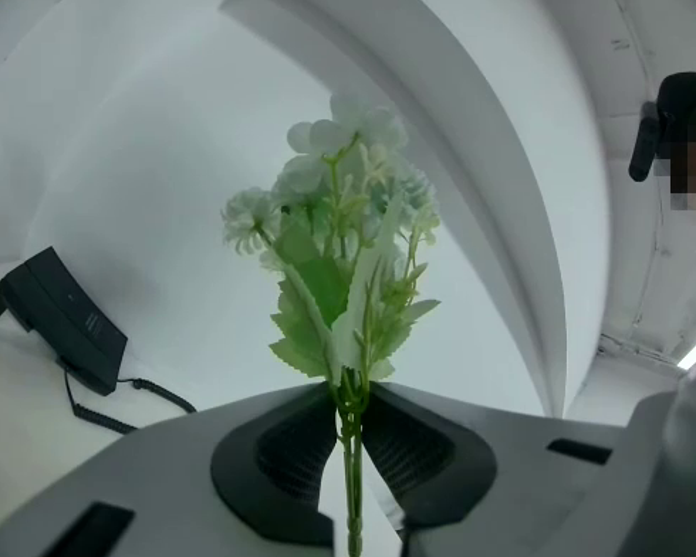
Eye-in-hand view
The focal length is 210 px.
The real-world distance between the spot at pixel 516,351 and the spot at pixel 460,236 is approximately 673 millimeters.
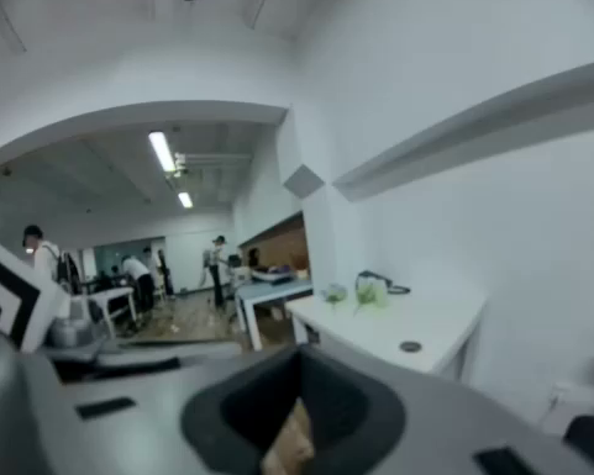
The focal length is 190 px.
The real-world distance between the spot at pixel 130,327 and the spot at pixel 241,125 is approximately 4022 millimeters.
